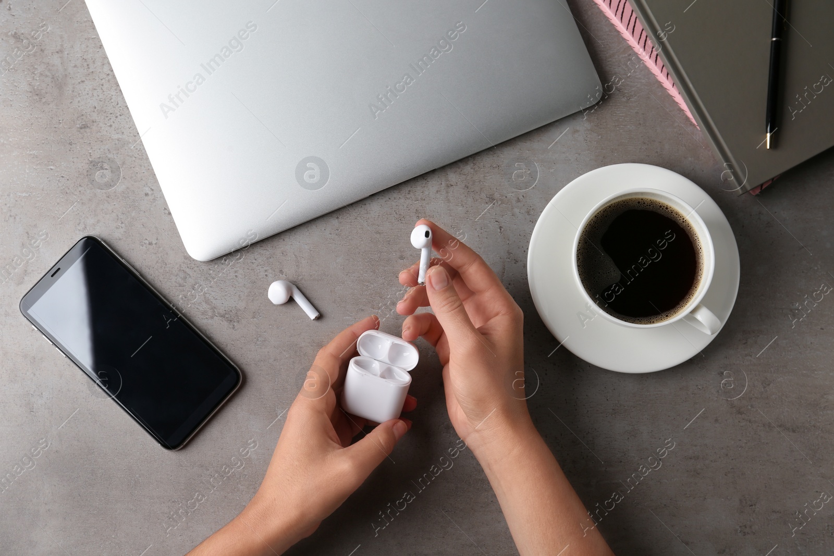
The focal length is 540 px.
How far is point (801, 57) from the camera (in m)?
0.358
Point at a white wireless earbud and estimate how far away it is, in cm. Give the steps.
Position in the image: (424, 247)
Edges: (421, 224), (424, 283)
Apparent size = √((424 - 421)² + (283 - 224)²) = 59 px
Real size ≈ 3.5 cm
Distance = focal length × real size / apparent size = 540 × 3.5 / 59 = 32.0 cm
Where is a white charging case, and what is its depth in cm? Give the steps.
Position in the image: (379, 376)
Edges: (365, 418), (393, 335)
Apparent size = √((393 - 365)² + (418 - 335)²) = 88 px
Real size ≈ 5.9 cm
Distance = focal length × real size / apparent size = 540 × 5.9 / 88 = 36.2 cm
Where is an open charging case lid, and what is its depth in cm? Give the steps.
Position in the image: (388, 349)
Edges: (358, 339), (418, 360)
Apparent size = √((418 - 358)² + (360 - 339)²) = 64 px
Real size ≈ 4.3 cm
Distance = focal length × real size / apparent size = 540 × 4.3 / 64 = 36.3 cm
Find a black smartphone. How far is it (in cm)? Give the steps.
Position in the image: (130, 343)
Edges: (52, 268), (210, 416)
Apparent size = √((210 - 52)² + (416 - 268)²) = 216 px
Real size ≈ 16.6 cm
Distance = focal length × real size / apparent size = 540 × 16.6 / 216 = 41.5 cm
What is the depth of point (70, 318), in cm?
41.8
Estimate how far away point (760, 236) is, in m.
0.407
